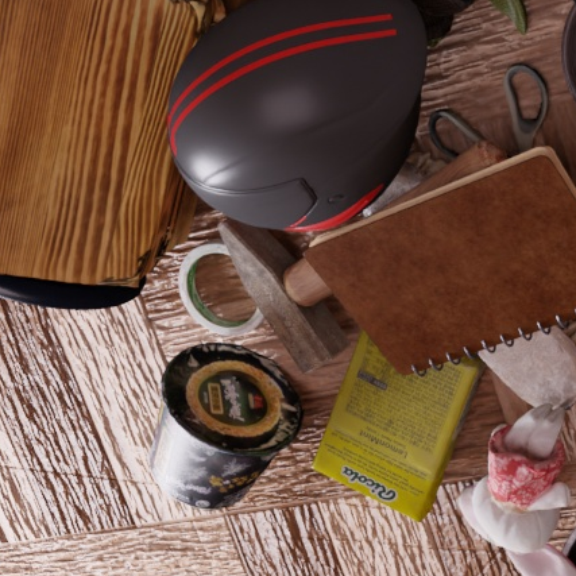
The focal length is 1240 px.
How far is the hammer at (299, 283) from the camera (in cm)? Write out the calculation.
Opposite edges: (224, 245), (506, 155)
Physical size across the view ≈ 25.2 cm
Size in pixels = sqrt((506 - 224)^2 + (245 - 155)^2) = 296 px
Distance from the camera = focal length * physical size / size in pixels = 1240 * 25.2 / 296 = 105.6 cm
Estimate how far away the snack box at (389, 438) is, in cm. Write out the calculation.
Opposite edges: (473, 359), (412, 519)
Physical size across the view ≈ 16.1 cm
Size in pixels = sqrt((473 - 412)^2 + (519 - 359)^2) = 171 px
Distance from the camera = focal length * physical size / size in pixels = 1240 * 16.1 / 171 = 116.7 cm
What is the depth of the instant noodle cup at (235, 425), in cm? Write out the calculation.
Opposite edges: (219, 342), (219, 508)
Physical size across the view ≈ 16.0 cm
Size in pixels = 508 - 342 = 166 px
Distance from the camera = focal length * physical size / size in pixels = 1240 * 16.0 / 166 = 119.5 cm
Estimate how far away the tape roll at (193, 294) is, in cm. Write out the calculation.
Opposite edges: (193, 248), (240, 335)
Physical size across the view ≈ 9.4 cm
Size in pixels = sqrt((240 - 193)^2 + (335 - 248)^2) = 99 px
Distance from the camera = focal length * physical size / size in pixels = 1240 * 9.4 / 99 = 117.7 cm
